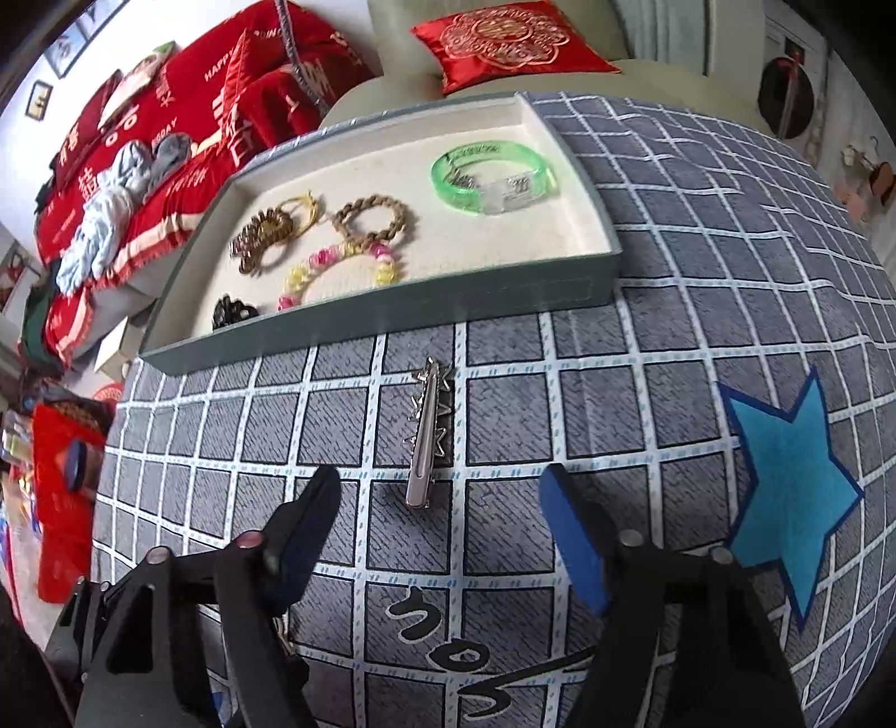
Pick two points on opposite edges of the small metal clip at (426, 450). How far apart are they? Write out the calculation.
True span ≈ 6.2 cm
Opposite edges: (421, 507), (435, 360)
Span in the image = √((435 − 421)² + (507 − 360)²) = 148 px
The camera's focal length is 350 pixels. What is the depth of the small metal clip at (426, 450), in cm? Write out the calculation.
Distance = focal length × true span ÷ span in the image = 350 × 6.2 ÷ 148 = 14.7 cm
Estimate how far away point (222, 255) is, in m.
0.25
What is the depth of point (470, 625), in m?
0.11
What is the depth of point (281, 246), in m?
0.22
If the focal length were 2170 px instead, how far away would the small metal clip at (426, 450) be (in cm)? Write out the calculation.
Distance = focal length × true span ÷ span in the image = 2170 × 6.2 ÷ 148 = 90.9 cm
